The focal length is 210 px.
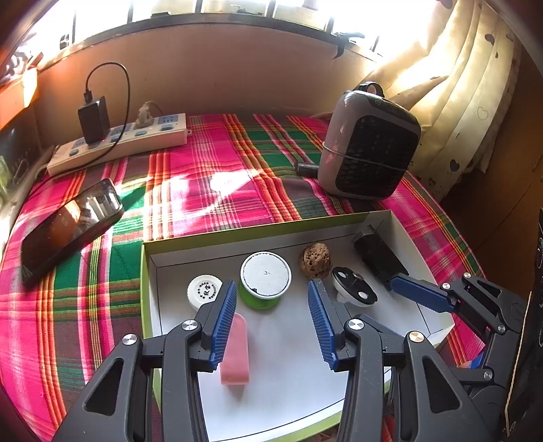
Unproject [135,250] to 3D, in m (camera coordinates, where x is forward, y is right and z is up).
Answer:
(0.158, -0.121, -0.017)

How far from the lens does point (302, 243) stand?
0.19 metres

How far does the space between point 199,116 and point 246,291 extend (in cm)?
35.3

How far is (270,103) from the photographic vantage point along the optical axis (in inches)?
15.76

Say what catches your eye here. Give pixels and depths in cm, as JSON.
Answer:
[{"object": "pink eraser", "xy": [236, 350], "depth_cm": 10.8}]

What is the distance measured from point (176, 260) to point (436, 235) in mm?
352

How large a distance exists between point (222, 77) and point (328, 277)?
405mm

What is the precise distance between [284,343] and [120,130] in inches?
14.12

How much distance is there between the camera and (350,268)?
0.616 ft

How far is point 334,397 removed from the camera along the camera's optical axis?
113 mm

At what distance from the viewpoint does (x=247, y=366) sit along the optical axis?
10.5cm

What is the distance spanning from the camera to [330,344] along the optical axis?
0.07 m

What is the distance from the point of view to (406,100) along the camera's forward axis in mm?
330

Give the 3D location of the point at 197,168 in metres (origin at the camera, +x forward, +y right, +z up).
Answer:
(0.236, -0.090, 0.076)

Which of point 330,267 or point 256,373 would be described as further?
point 330,267

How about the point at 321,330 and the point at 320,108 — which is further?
the point at 320,108

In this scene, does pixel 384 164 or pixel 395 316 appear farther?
pixel 384 164

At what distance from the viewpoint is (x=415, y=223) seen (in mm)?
260
